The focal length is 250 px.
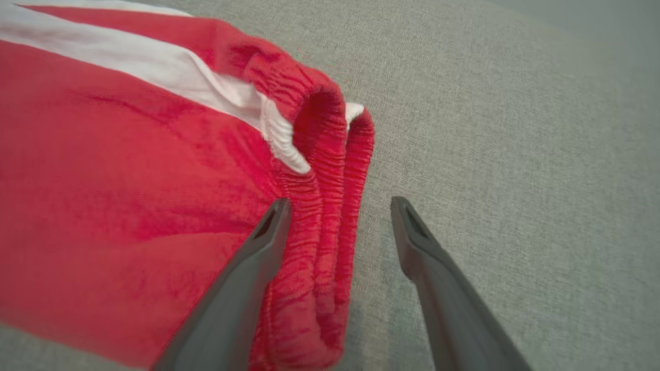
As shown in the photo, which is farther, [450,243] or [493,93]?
[493,93]

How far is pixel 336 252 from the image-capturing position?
108mm

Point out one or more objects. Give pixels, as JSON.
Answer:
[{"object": "waistband", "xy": [330, 170]}]

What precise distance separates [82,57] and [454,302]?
0.209 meters

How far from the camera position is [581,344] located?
4.35 inches

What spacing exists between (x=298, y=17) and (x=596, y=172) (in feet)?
0.711

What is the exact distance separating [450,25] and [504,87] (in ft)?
0.213

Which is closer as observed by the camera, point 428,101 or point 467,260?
point 467,260

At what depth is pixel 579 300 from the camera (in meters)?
0.118

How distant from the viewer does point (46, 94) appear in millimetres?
121

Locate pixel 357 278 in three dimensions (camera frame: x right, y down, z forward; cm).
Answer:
(1.3, 4.2, 11.2)

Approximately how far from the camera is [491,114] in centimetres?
15.7

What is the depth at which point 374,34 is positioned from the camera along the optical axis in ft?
0.572

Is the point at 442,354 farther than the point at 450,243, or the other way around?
the point at 450,243

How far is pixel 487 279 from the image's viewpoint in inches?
4.61

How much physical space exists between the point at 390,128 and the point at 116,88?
0.145m

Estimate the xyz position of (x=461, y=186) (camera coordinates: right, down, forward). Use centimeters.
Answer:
(7.1, 0.1, 13.4)

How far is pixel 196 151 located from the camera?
123 millimetres
